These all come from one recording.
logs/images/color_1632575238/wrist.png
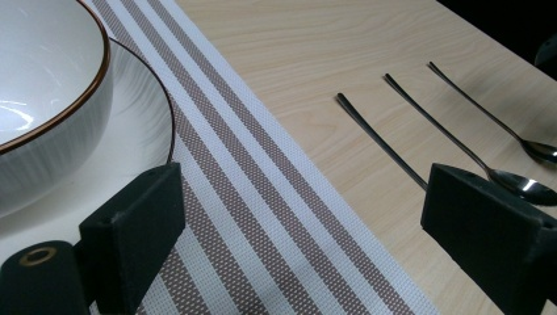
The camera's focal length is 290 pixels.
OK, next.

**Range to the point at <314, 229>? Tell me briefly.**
Around 17.2 cm.

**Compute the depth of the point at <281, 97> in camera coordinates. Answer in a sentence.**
It's 23.8 cm away.

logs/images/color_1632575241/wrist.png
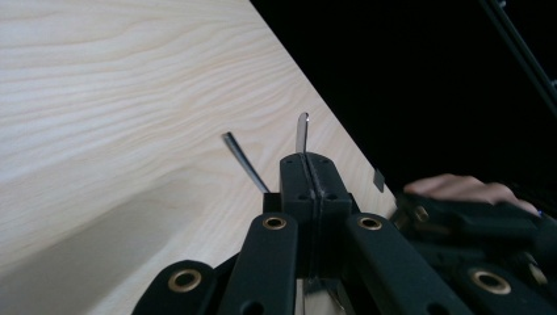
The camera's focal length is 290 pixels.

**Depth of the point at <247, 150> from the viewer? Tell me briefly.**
About 23.7 cm from the camera.

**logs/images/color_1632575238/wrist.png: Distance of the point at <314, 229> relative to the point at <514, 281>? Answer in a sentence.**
That's roughly 11.3 cm.

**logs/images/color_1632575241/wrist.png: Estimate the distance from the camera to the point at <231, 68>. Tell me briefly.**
Close to 28.5 cm.

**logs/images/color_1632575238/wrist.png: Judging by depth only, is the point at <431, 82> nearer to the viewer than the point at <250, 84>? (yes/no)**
No

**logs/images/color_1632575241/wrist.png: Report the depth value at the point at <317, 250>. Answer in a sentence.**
It's about 8.4 cm away.

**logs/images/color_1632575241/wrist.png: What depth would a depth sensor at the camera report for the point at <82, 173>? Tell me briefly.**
About 13.3 cm.

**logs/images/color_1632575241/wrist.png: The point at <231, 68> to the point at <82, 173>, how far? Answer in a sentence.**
I get 18.6 cm.

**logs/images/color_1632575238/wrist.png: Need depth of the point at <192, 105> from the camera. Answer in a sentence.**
That's 20.5 cm.

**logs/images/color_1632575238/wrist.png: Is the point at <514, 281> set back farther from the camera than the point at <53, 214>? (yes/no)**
No

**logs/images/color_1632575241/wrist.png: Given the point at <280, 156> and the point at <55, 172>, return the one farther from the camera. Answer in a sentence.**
I think the point at <280, 156>.

